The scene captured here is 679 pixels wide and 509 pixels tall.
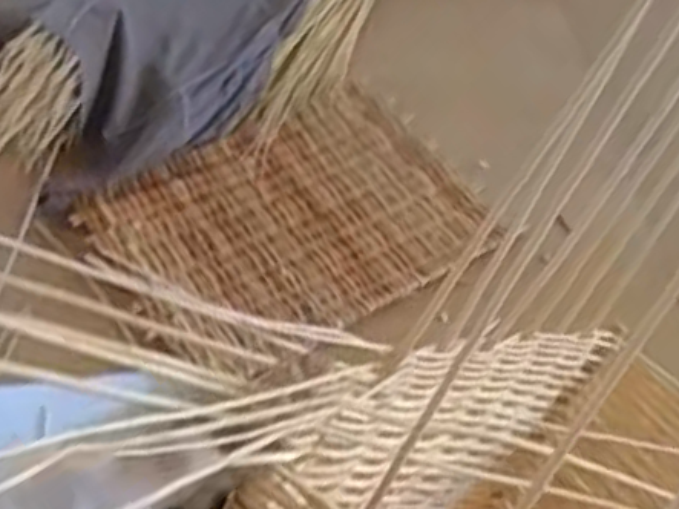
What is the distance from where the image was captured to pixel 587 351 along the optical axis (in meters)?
0.794

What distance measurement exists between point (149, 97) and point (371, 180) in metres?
0.325

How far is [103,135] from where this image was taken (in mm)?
1289

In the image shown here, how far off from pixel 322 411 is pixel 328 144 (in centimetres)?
84.8

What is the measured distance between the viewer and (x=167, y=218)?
4.076 feet

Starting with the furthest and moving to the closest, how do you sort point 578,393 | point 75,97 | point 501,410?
point 75,97, point 578,393, point 501,410

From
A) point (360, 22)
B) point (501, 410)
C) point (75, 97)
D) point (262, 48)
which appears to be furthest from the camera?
point (360, 22)

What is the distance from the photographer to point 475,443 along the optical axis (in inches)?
28.96

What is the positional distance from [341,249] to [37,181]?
15.48 inches

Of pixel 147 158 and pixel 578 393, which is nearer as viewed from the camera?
pixel 578 393

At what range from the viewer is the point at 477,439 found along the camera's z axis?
0.734 m

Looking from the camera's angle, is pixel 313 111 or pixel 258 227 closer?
pixel 258 227

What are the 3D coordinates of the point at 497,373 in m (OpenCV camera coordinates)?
(0.116, 0.087, 0.694)

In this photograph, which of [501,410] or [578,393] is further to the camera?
[578,393]

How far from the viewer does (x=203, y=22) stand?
4.647 ft

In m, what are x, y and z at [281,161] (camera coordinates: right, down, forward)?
(-0.081, -0.129, 1.322)

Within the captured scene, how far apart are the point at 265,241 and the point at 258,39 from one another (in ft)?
1.104

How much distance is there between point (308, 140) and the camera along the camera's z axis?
1.354 metres

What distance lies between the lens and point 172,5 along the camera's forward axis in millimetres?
1356

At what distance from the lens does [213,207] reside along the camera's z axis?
1.266 m

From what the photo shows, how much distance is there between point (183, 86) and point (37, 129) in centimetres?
22.4

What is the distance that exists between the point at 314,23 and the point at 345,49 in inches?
2.48

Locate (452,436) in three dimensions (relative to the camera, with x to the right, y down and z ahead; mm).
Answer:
(84, 135, 705)
